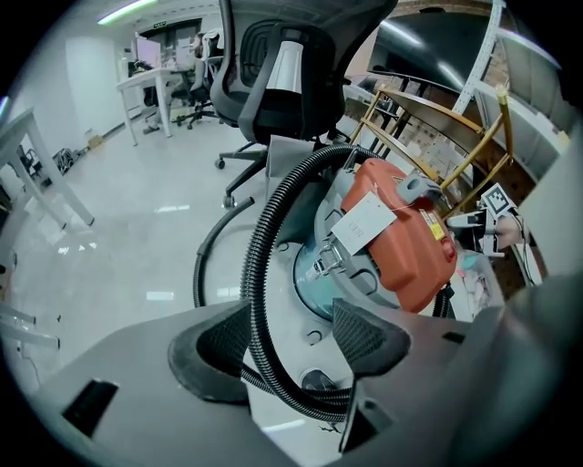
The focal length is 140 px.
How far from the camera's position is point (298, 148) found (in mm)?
285

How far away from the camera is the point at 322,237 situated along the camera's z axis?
0.757 ft

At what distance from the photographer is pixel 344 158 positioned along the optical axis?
240mm

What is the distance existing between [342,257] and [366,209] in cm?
8.1

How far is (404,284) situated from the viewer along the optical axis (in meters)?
0.16

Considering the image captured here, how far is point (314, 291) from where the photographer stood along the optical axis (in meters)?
0.34

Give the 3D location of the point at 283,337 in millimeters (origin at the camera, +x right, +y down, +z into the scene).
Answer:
(-27, 350, 396)

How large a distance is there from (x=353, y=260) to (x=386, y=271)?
0.05 meters

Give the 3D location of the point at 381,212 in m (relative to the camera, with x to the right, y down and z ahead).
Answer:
(0.123, -0.028, 0.170)

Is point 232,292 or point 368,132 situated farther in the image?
point 368,132

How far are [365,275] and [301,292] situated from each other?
9.51 inches

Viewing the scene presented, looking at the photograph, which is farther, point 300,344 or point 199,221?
point 199,221

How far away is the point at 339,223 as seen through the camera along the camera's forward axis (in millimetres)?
204

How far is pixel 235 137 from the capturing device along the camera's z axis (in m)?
1.20

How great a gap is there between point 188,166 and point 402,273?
4.055 ft

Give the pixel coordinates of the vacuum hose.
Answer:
(252,275)

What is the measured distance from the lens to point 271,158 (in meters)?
0.30
